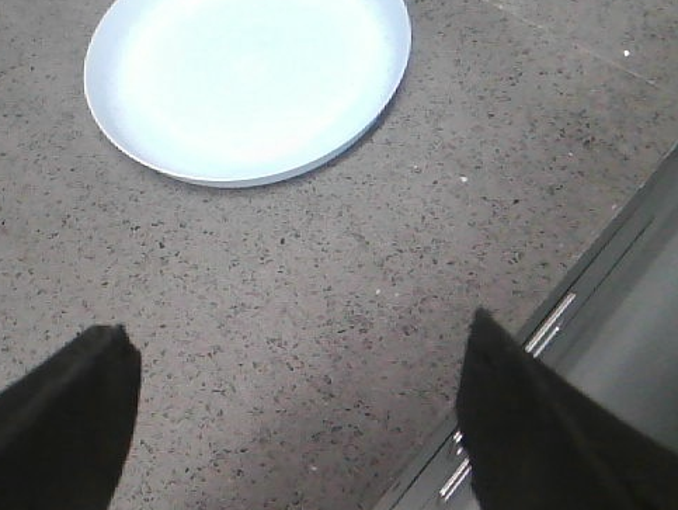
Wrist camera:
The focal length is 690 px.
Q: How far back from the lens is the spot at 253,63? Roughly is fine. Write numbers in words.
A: thirty-nine centimetres
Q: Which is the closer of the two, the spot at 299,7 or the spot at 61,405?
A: the spot at 61,405
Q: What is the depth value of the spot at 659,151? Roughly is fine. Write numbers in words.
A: thirty-four centimetres
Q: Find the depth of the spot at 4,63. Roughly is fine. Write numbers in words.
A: forty-one centimetres
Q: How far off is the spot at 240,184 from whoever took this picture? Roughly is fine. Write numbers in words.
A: thirty-four centimetres
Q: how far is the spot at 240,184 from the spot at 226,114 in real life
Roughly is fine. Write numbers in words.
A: six centimetres
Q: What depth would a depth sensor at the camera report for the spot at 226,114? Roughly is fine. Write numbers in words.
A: thirty-eight centimetres
